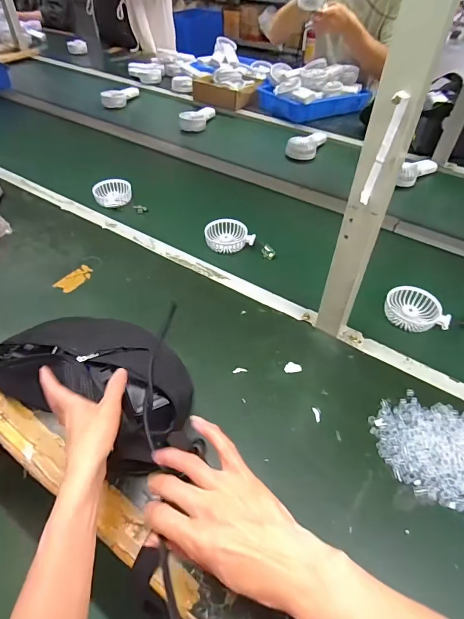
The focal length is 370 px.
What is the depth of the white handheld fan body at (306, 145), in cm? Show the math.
Edge pixels: (285, 148), (326, 140)
Actual span ~ 13.0 cm
Span in pixels = sqrt((326 - 285)**2 + (148 - 140)**2) = 42 px
Depth = focal length * actual span / span in pixels = 370 * 13.0 / 42 = 114.5 cm
